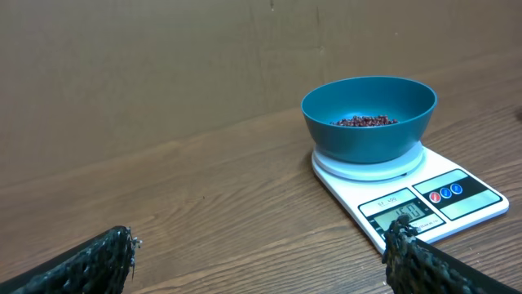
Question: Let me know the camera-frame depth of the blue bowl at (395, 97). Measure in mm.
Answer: Somewhere near 390 millimeters.

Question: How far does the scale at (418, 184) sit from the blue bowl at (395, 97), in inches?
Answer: Straight line: 5.7 inches.

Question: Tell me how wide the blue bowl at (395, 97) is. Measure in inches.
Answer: I'd say 5.4 inches.

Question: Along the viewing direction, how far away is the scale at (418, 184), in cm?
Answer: Its depth is about 30.7 centimeters.

